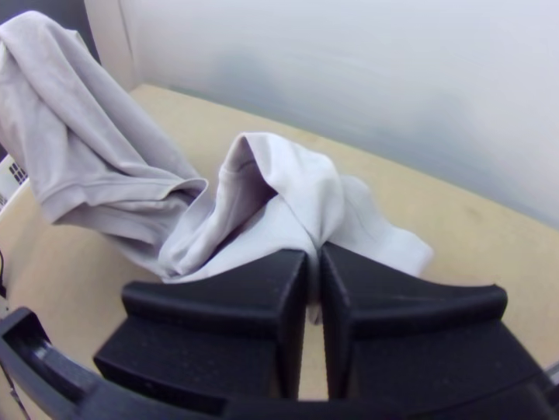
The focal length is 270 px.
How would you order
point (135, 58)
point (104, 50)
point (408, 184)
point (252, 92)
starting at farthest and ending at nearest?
point (104, 50) > point (135, 58) > point (252, 92) > point (408, 184)

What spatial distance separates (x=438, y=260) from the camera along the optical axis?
0.294 meters

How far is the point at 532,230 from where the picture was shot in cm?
28.5

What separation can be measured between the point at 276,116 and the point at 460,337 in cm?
67.4

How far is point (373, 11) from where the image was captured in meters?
0.334

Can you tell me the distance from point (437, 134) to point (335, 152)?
216 millimetres

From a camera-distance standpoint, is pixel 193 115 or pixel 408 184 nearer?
pixel 408 184

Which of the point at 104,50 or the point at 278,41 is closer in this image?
the point at 278,41

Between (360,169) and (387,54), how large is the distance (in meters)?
0.216

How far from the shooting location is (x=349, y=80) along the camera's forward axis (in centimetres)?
46.6

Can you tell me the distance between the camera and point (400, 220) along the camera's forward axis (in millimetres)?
338

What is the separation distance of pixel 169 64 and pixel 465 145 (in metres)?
0.903

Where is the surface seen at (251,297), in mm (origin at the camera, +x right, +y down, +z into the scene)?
(-6, 17, 49)

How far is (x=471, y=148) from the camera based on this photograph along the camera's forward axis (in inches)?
15.93

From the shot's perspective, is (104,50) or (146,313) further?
(104,50)

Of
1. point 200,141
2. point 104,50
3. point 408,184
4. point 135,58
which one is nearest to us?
point 408,184

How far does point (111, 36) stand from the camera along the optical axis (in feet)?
2.911

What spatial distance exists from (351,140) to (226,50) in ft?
1.288

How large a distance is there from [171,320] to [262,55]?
24.29 inches

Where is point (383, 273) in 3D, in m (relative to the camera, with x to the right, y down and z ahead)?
(0.025, 0.016, 0.062)

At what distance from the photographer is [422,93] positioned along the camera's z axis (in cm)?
39.5

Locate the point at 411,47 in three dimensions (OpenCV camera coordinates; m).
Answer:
(0.217, -0.270, 0.346)

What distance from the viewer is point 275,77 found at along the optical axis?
0.566 m
